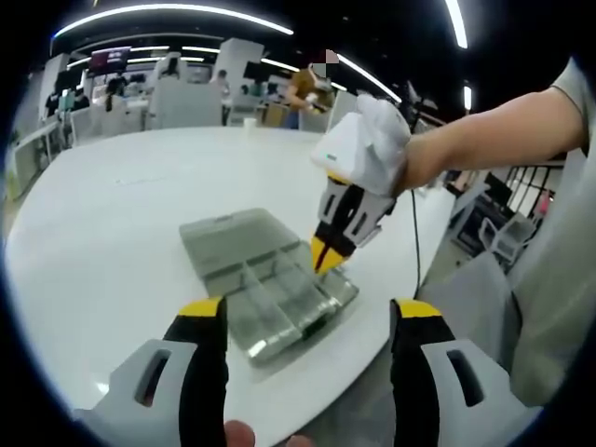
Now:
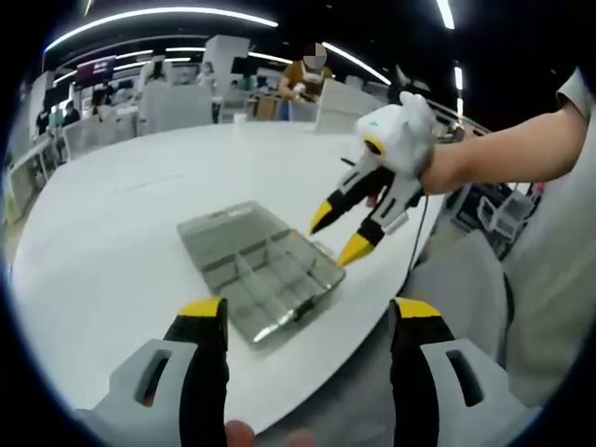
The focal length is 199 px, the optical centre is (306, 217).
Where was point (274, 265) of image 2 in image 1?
[282, 278]
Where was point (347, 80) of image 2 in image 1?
[359, 93]
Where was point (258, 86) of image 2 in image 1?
[268, 93]
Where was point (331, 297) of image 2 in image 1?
[341, 316]
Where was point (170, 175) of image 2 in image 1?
[176, 173]
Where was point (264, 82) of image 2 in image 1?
[275, 89]
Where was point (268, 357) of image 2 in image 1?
[273, 375]
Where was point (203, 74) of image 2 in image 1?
[216, 77]
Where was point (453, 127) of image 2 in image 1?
hidden
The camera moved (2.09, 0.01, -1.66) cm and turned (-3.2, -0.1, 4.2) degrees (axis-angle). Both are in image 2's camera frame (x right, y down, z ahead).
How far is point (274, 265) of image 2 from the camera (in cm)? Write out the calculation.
In image 1: (282, 278)
Lens distortion: small
Without the rotation = (282, 278) rotated by (3.2, 0.1, -4.2) degrees = (287, 268)
Disparity in x = 287 − 274 = 13 px
Pixels from centre = 287 − 306 = -19 px
Depth = (focal length × move right − pixels from centre × move ahead) ÷ disparity = (199 × 2.09 − (-19) × (-1.66)) ÷ 13 = (415.91 − 31.54) ÷ 13 = 384.37 ÷ 13 = 29.6 cm
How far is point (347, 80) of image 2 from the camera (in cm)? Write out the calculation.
In image 1: (359, 93)
Lens distortion: too large to triangulate
Depth by eye ≈ 415.7 cm
